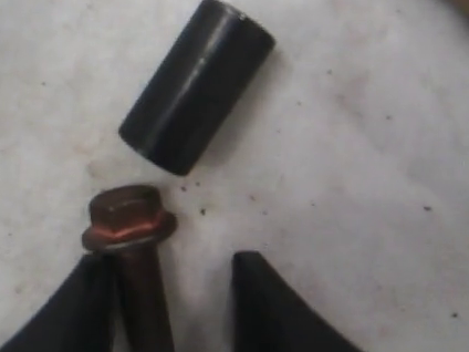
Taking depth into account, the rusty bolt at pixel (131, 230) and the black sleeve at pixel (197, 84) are 3cm apart.
